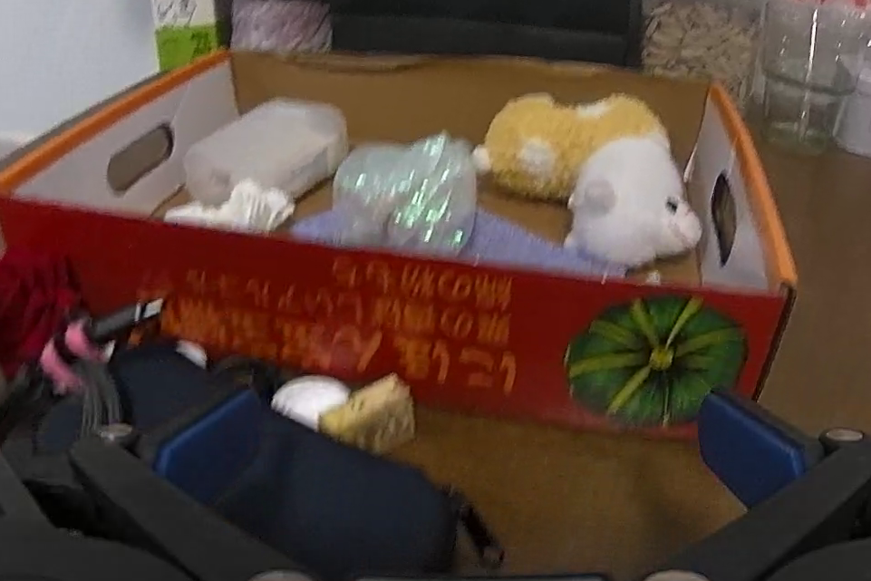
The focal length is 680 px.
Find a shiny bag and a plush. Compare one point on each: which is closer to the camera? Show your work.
Shiny bag: at (409, 190), depth ≈ 29.6 cm
Plush: at (599, 168), depth ≈ 33.4 cm
Comparison: 29.6 < 33.4
Closer: shiny bag
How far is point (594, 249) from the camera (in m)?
0.322
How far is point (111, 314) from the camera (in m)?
0.195
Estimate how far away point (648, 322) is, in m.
0.207
